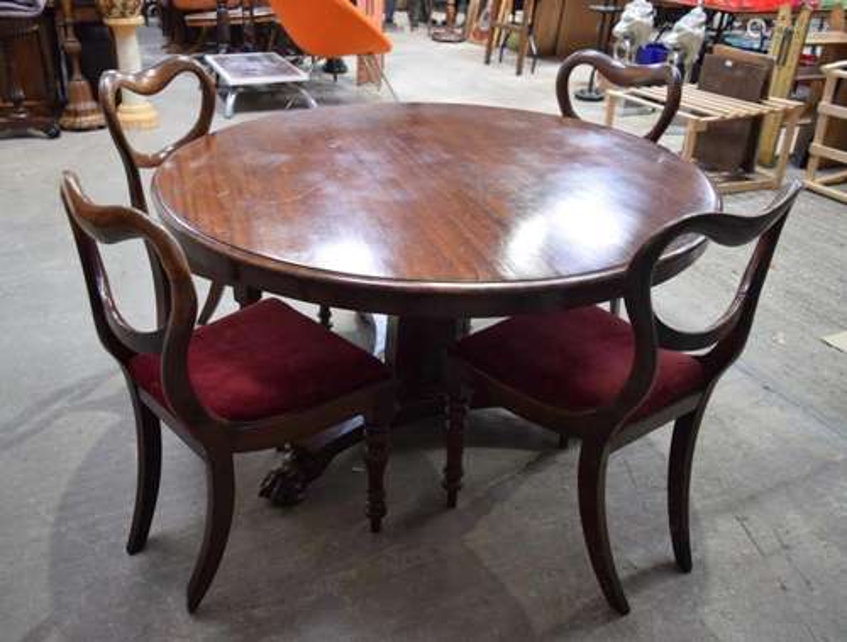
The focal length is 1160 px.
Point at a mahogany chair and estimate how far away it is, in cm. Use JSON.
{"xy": [224, 380], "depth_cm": 232.4}
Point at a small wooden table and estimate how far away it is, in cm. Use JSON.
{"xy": [427, 215], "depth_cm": 235.1}
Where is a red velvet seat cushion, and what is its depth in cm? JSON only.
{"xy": [265, 363], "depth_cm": 239.2}
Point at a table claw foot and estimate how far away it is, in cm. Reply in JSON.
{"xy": [292, 476], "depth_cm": 272.3}
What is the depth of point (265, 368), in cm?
237.7
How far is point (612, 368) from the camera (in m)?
2.403
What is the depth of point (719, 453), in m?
2.998
